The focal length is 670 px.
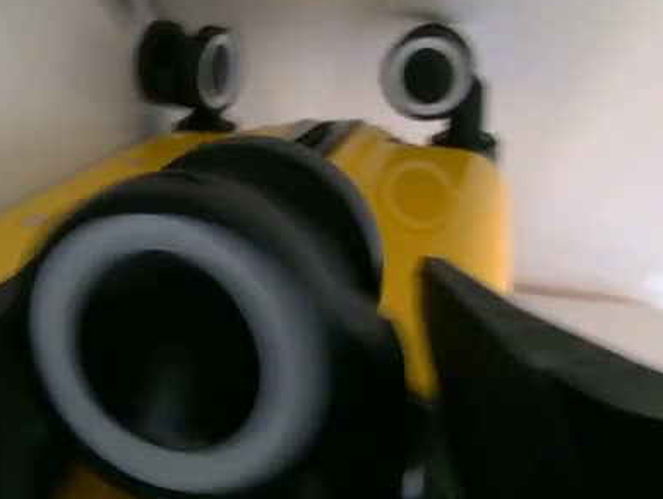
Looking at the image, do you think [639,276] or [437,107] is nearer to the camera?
[437,107]

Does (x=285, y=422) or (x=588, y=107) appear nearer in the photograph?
(x=285, y=422)

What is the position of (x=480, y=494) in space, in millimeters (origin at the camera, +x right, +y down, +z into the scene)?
(22, 37, 107)

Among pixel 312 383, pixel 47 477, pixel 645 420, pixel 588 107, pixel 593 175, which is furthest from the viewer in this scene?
pixel 593 175

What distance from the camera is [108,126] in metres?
0.367

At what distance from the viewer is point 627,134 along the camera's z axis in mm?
473

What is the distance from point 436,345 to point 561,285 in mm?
751

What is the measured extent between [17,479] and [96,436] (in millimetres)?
15

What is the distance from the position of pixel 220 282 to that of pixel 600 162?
478mm

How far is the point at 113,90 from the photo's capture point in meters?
0.366

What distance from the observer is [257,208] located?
0.103 metres

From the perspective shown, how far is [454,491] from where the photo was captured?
0.400 feet

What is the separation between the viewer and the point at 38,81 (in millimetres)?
295

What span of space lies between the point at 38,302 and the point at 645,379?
8.5 centimetres

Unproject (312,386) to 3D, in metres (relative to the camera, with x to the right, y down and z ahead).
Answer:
(-0.003, 0.020, 0.103)

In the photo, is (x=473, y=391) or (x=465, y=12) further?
(x=465, y=12)

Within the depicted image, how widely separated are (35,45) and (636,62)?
0.325 m

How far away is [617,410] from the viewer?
0.067 metres

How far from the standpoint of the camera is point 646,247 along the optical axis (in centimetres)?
67.6

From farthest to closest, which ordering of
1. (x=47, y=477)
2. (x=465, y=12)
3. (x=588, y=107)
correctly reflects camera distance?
(x=588, y=107) → (x=465, y=12) → (x=47, y=477)

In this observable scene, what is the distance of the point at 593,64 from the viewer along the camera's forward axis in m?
0.398

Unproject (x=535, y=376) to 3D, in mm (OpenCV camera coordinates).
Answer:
(24, 15, 84)
